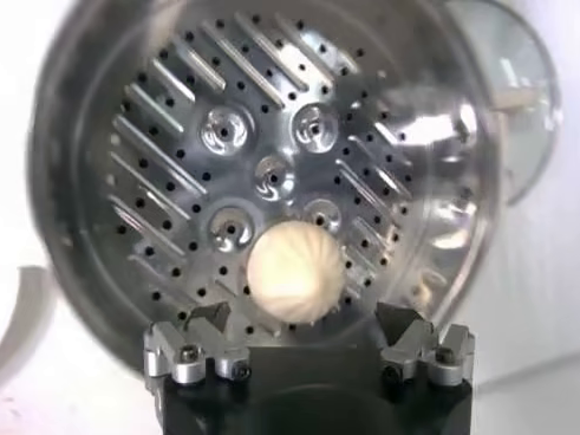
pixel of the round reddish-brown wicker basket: Not in the image
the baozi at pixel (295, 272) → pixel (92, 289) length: 12.8 cm
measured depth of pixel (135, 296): 26.7 cm
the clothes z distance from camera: Not in this picture
